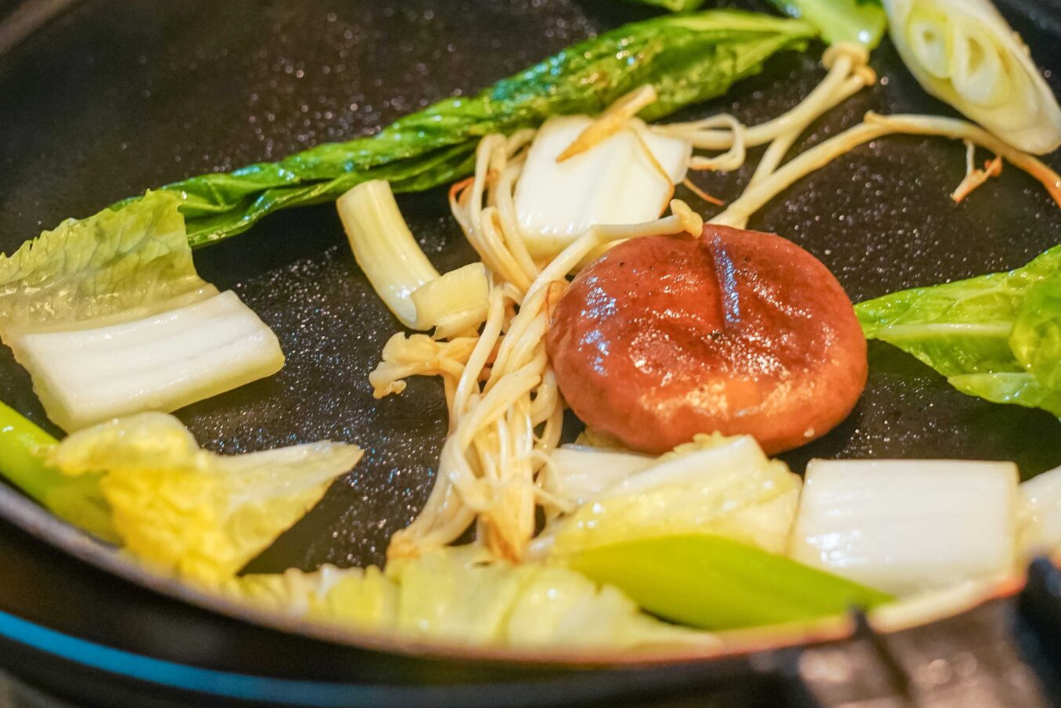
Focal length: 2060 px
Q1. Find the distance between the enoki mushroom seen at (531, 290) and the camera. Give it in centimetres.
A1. 27.3 centimetres

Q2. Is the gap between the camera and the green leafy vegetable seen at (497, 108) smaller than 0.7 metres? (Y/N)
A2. Y

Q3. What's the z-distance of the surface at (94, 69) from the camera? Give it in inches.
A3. 12.1 inches

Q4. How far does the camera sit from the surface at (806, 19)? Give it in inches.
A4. 12.5 inches

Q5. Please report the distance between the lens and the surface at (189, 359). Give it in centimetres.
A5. 26.0 centimetres

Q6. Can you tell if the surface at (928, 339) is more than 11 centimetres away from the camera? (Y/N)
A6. Y

